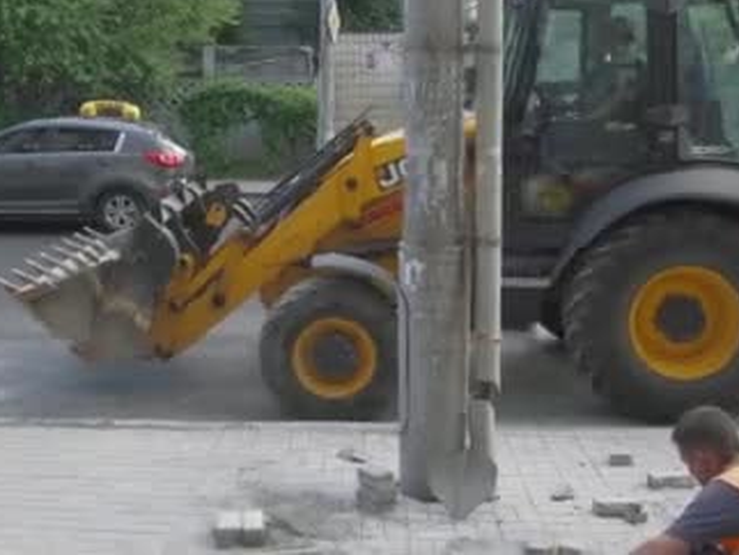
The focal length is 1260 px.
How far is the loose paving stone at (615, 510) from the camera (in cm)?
525.8
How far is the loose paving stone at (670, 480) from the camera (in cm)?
562.3
